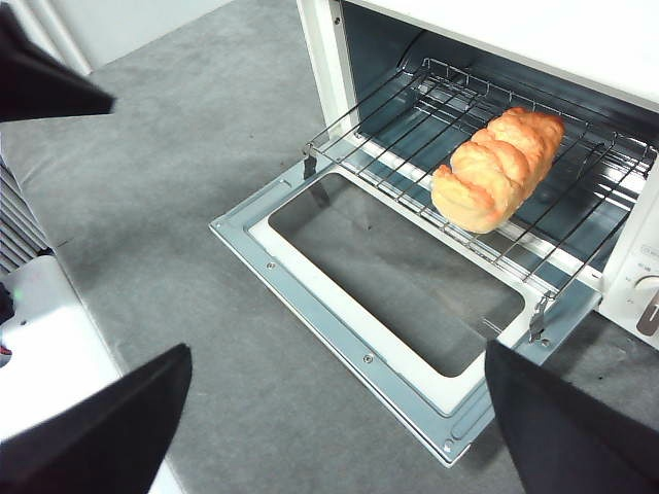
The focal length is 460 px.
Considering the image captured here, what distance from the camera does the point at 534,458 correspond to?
9.7cm

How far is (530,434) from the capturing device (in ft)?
0.32

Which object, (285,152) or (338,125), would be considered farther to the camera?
(285,152)

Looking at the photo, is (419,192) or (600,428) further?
(419,192)

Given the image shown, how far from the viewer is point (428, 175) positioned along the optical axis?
1.391 feet

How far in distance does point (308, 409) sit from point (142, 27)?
697mm

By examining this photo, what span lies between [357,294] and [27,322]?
0.32m

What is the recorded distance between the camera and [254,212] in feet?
1.49

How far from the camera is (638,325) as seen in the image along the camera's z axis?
0.29 metres

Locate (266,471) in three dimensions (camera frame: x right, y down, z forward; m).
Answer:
(-0.051, 0.162, 0.334)

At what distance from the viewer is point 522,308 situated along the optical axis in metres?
0.37

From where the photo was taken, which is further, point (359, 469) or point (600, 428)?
point (359, 469)

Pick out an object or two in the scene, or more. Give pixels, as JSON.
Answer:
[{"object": "wire rack", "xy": [413, 122]}]

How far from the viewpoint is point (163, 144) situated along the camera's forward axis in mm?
594

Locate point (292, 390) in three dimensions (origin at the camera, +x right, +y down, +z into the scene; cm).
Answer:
(-3.6, 11.5, 36.9)

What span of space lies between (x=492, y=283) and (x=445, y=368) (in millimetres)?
89

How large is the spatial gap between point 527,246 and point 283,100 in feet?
1.25

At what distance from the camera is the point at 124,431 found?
0.09 metres
